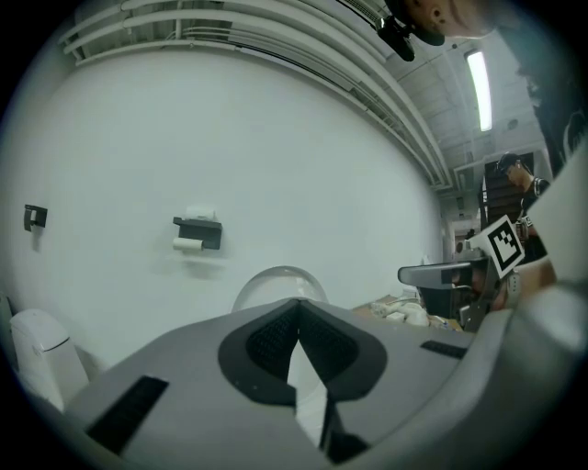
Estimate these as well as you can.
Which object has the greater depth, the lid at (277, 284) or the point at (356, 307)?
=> The point at (356, 307).
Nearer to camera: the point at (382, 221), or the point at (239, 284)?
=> The point at (239, 284).
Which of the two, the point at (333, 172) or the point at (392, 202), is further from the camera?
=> The point at (392, 202).
